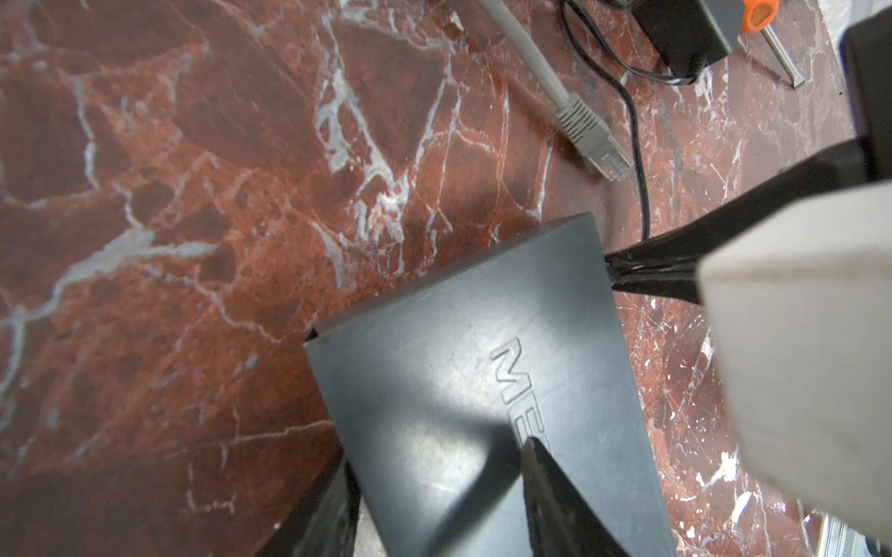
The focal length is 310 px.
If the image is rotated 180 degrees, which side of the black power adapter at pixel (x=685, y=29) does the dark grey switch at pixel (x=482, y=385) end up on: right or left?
Right
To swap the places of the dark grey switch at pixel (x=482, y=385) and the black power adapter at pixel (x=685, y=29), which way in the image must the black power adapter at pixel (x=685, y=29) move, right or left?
Left
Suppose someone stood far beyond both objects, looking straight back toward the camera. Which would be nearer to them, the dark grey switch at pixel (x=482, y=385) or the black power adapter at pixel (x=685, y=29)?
The black power adapter
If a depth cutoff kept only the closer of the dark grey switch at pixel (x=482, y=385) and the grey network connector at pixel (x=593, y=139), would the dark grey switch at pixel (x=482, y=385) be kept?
Yes
